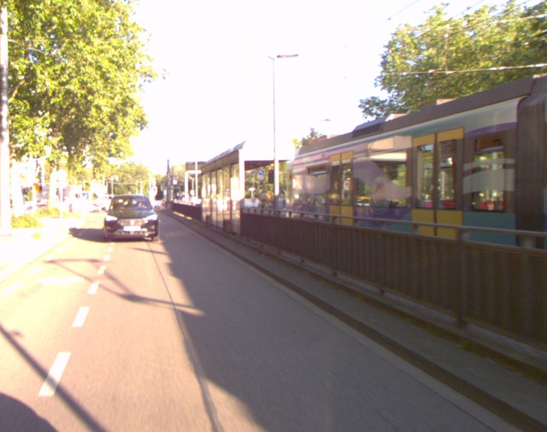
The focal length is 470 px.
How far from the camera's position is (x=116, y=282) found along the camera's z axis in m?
8.87

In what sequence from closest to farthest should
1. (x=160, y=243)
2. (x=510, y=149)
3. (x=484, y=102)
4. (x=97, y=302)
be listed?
(x=97, y=302)
(x=510, y=149)
(x=484, y=102)
(x=160, y=243)

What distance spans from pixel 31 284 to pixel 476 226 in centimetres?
781

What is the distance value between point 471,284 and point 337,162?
381 inches

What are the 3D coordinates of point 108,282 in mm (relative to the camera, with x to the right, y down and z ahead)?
(-3189, 1306, 8706)

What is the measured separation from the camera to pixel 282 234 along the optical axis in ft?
33.6

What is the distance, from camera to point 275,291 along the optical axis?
8.29 metres

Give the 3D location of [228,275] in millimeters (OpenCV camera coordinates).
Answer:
(-1018, 1207, 9811)

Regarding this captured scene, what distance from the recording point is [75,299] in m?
7.29

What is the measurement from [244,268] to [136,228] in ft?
20.6

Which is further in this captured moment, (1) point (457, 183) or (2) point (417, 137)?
(2) point (417, 137)

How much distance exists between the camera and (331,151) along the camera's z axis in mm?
14859

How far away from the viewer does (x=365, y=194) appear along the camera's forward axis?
12.8 meters

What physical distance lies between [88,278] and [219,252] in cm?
496

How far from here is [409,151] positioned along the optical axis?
11.0 meters

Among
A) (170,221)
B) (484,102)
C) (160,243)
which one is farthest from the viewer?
(170,221)

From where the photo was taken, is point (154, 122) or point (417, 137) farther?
point (154, 122)

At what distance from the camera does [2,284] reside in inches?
319

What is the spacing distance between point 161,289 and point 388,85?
4733 centimetres

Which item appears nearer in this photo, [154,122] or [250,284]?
[250,284]

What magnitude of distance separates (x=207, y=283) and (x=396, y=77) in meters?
46.6

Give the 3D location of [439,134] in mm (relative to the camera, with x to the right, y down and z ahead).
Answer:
(2794, -1513, 10051)

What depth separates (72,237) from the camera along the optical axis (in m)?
18.2
